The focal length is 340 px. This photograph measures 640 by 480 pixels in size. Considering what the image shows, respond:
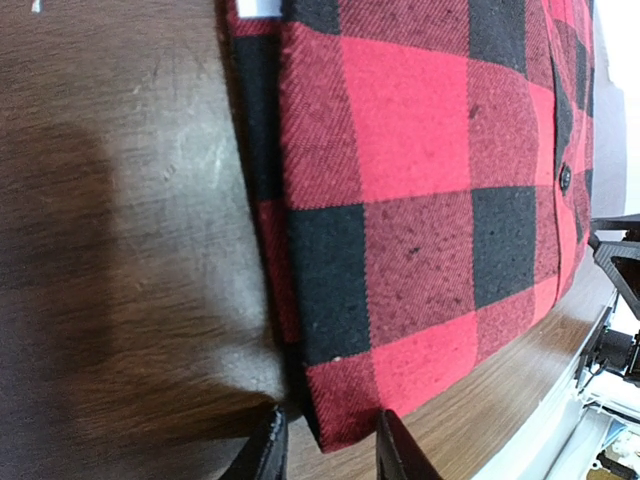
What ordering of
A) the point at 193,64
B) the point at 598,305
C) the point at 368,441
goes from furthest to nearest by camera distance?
the point at 598,305
the point at 368,441
the point at 193,64

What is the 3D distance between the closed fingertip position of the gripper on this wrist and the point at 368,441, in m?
0.04

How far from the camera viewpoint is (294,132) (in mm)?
66

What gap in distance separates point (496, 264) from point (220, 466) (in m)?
0.11

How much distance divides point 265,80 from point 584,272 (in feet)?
1.19

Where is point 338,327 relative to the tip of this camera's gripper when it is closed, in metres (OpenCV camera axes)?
(0.001, -0.034, -0.010)

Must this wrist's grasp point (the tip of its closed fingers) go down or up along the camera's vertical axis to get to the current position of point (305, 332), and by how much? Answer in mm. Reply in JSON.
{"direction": "up", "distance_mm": 33}

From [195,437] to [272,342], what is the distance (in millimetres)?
36

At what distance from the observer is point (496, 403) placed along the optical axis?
0.20m

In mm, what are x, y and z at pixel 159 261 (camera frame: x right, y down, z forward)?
(-37, 2, 68)

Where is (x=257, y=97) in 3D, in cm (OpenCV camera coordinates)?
(-1.6, -3.4, 6.8)

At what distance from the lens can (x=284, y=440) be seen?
0.09 metres

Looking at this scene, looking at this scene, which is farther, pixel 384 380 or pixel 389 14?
pixel 384 380

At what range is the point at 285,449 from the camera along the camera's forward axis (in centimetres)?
8.8

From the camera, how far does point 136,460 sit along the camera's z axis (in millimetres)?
70

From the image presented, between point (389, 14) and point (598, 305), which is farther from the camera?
point (598, 305)

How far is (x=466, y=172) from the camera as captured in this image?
9.1 cm

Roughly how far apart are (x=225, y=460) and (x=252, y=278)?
59 mm

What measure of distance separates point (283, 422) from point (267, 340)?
0.03 m

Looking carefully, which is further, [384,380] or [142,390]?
[384,380]

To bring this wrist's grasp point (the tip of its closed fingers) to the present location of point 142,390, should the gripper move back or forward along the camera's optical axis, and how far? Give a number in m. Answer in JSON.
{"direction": "back", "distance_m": 0.023}

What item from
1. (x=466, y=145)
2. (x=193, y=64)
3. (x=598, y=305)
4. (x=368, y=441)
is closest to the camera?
(x=193, y=64)

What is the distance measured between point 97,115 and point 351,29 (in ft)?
0.19

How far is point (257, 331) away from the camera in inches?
3.36

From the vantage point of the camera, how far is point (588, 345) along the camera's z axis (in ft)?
1.23

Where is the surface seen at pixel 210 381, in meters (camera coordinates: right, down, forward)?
(-0.031, 0.034, 0.080)

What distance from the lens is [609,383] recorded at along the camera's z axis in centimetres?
55.3
